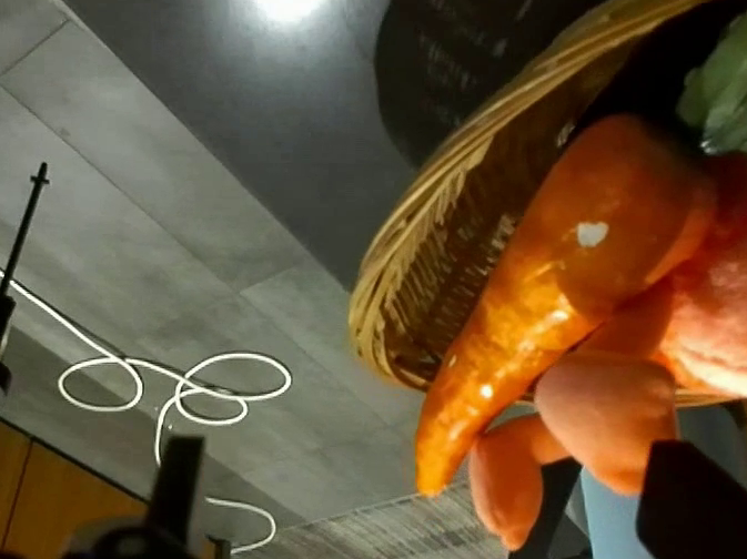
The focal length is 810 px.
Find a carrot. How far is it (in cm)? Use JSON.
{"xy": [617, 220], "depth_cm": 20.1}
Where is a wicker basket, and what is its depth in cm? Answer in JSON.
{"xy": [445, 233], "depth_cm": 24.3}
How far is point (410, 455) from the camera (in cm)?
215.3
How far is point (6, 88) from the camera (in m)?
1.297
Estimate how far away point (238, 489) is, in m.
2.368
